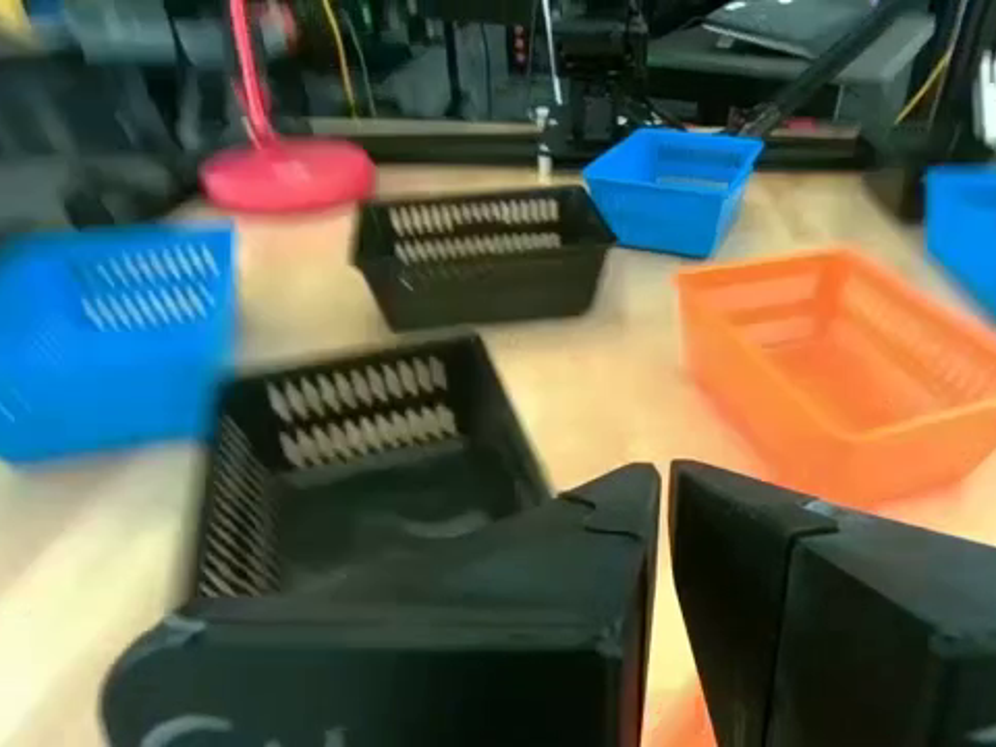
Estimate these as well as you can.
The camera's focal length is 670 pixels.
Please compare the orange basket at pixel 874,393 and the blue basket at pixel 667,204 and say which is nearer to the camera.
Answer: orange basket
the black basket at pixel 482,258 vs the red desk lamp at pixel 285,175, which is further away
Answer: red desk lamp
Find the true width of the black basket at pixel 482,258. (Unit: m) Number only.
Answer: 0.145
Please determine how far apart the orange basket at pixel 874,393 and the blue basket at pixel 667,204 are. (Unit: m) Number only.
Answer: 0.211
